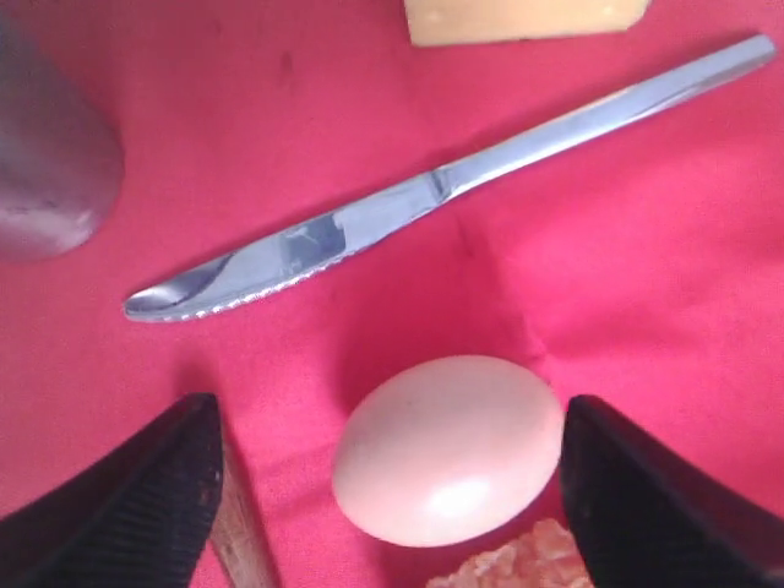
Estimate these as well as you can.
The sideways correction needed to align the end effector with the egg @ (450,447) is 1 cm to the right.
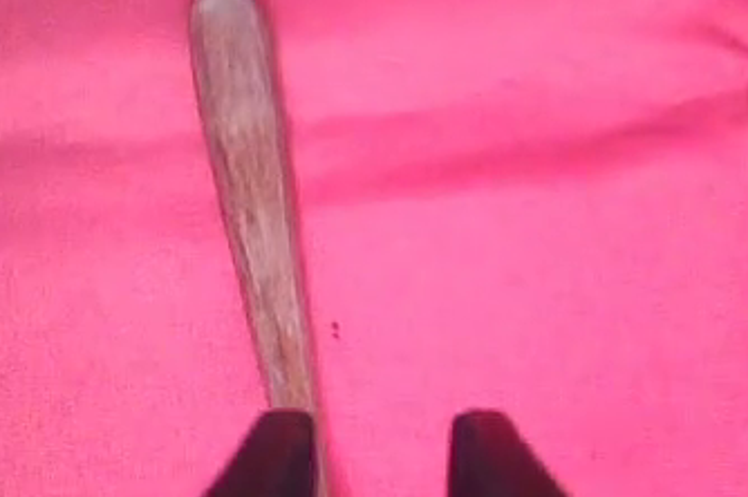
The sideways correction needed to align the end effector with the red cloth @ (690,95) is 6 cm to the right.
